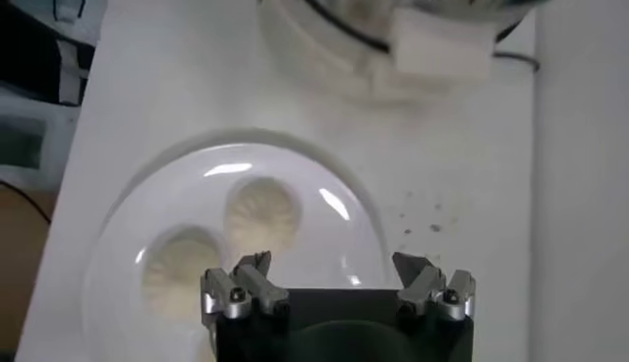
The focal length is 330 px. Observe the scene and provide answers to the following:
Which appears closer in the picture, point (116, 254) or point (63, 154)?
point (116, 254)

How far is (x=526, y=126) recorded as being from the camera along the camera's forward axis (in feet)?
1.550

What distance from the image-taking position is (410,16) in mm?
227

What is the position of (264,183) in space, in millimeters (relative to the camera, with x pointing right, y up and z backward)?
(-62, 2, -378)

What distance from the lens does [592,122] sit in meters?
0.404

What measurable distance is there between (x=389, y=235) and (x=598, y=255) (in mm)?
237

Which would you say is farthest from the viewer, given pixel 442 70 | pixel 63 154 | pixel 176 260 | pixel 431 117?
pixel 63 154

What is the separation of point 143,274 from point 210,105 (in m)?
0.200

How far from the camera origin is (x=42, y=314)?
32.7 centimetres

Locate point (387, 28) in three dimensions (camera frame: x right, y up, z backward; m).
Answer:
(0.053, 0.119, -0.246)

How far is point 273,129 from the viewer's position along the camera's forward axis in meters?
0.400

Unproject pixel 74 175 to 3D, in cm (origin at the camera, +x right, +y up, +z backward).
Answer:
(-26.3, 1.0, -34.8)

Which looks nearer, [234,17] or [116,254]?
[116,254]

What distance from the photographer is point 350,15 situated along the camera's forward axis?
10.21 inches

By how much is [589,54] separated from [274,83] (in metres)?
0.411

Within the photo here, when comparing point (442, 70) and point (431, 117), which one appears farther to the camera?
point (431, 117)

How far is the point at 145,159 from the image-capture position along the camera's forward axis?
0.365 m

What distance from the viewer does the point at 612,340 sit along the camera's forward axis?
0.348 meters

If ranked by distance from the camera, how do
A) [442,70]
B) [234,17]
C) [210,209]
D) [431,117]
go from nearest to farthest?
[442,70], [210,209], [234,17], [431,117]

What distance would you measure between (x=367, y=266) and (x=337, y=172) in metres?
0.119

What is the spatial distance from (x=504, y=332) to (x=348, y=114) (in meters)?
0.354

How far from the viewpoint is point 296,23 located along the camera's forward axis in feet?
1.030

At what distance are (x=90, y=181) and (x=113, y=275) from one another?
105mm
